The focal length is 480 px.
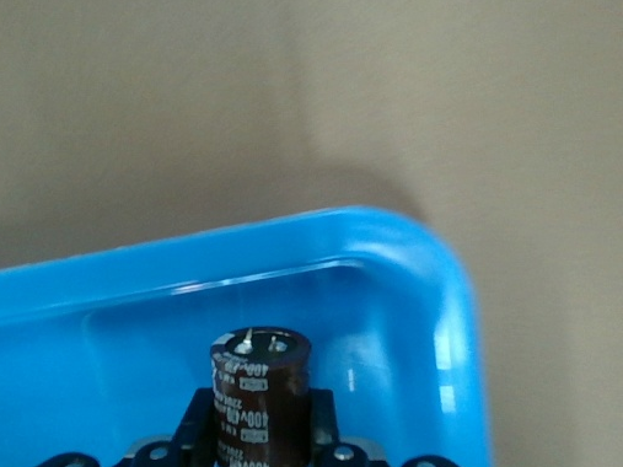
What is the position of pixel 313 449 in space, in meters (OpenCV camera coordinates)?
(0.001, 0.058, 0.126)

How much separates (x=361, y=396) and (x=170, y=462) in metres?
0.086

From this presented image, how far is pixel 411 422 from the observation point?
0.573 feet

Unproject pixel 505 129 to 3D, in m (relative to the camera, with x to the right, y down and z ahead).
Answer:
(0.064, -0.034, 0.162)

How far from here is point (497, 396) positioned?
182 mm

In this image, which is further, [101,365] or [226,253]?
[101,365]

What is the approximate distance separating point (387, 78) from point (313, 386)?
0.112 m

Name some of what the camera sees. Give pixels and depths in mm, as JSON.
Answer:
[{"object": "capacitor", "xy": [259, 408], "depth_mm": 125}]

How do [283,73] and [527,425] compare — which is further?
[527,425]

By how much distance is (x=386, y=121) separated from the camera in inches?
6.34

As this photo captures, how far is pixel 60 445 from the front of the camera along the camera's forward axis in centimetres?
18.1

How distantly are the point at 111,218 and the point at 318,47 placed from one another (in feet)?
0.302

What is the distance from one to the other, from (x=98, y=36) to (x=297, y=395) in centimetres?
13.0

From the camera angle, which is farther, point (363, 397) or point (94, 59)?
point (363, 397)

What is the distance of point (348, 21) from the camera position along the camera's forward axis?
15.5 centimetres

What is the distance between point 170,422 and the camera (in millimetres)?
179

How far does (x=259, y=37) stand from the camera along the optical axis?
0.509 ft

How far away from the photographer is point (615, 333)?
17.7 cm
